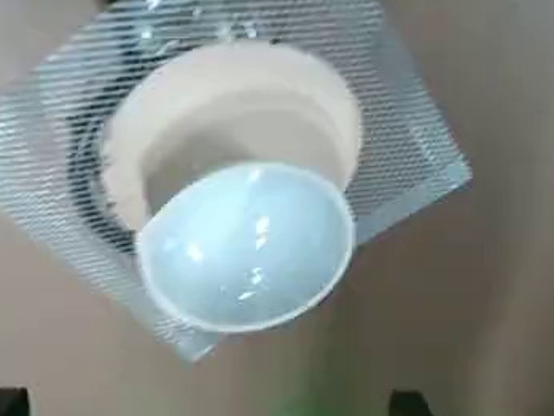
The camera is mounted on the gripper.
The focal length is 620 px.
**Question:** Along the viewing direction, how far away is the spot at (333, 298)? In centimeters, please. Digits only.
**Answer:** 45.0

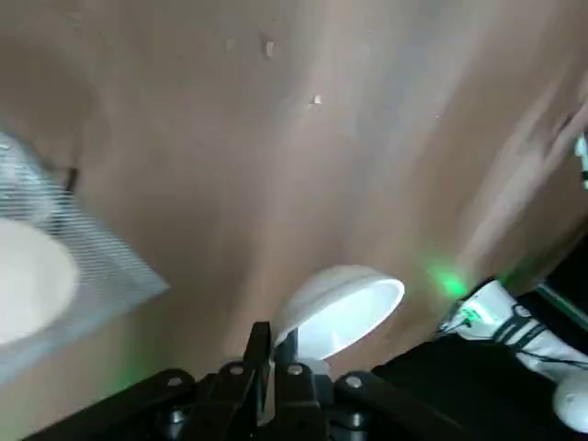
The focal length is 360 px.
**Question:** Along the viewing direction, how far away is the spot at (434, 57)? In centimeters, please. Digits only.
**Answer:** 38.1

